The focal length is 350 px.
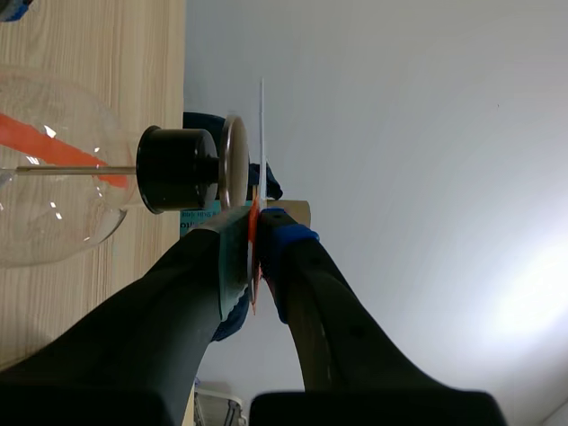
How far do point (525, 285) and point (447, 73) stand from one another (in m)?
0.965

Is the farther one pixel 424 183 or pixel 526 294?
pixel 526 294

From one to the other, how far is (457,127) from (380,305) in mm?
816

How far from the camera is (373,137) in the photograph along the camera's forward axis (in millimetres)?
1060

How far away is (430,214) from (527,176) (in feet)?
1.041

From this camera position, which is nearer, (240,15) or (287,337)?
(240,15)

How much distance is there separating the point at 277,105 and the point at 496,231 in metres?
0.896

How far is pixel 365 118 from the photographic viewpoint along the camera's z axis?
1025 mm

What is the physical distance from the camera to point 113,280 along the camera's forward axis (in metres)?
0.341

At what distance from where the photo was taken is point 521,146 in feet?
3.458

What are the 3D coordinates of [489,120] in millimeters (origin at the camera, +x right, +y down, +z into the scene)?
(606, -272, 1016)

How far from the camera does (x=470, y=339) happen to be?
5.329 ft

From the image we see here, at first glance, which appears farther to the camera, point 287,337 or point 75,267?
point 287,337

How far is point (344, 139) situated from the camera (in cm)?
106.4

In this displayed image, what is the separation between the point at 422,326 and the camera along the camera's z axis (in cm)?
158.5

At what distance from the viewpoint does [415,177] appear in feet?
3.707

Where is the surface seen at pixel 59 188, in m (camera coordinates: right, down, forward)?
(-0.169, -0.019, 0.265)
